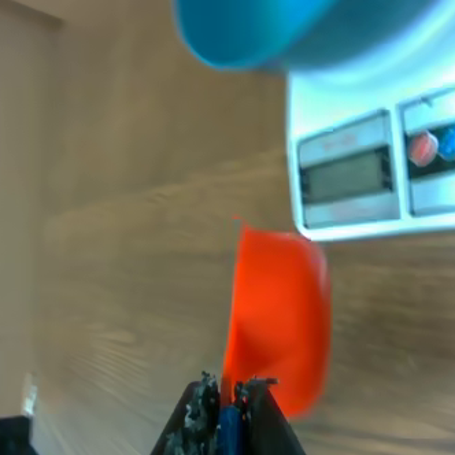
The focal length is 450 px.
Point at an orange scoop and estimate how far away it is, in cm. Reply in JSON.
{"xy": [280, 317], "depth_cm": 12.7}
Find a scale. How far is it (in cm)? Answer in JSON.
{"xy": [441, 125], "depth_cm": 20.4}
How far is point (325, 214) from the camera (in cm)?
26.3
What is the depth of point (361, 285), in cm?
25.8
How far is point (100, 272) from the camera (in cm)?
60.0
